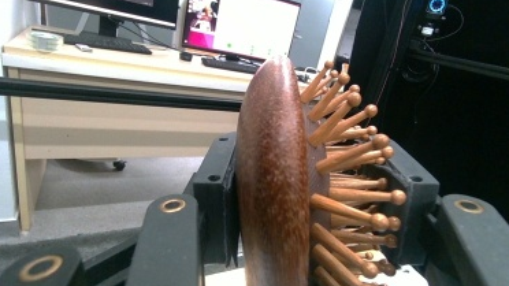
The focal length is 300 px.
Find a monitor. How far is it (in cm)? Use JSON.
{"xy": [240, 19], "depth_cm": 157.3}
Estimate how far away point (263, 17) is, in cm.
161.5
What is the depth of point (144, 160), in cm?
189.5
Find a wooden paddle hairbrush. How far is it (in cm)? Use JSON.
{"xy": [288, 182], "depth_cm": 7.0}
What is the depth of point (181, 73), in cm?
121.4
